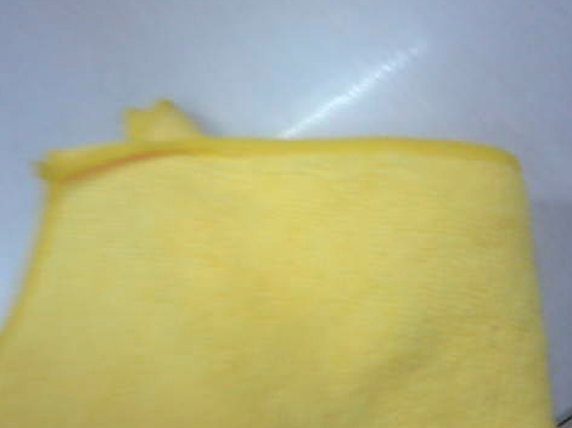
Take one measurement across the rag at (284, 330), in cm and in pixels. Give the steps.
Real size ~ 16.9 cm
Edge pixels: (0, 330), (543, 330)
Size in the image = 543 - 0 = 543 px
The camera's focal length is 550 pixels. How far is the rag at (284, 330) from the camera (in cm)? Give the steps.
Depth = focal length * real size / size in the image = 550 * 16.9 / 543 = 17.1 cm
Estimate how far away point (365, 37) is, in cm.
20.0
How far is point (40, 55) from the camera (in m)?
0.23
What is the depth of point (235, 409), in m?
0.16
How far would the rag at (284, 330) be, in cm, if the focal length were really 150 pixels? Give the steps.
Depth = focal length * real size / size in the image = 150 * 16.9 / 543 = 4.7 cm
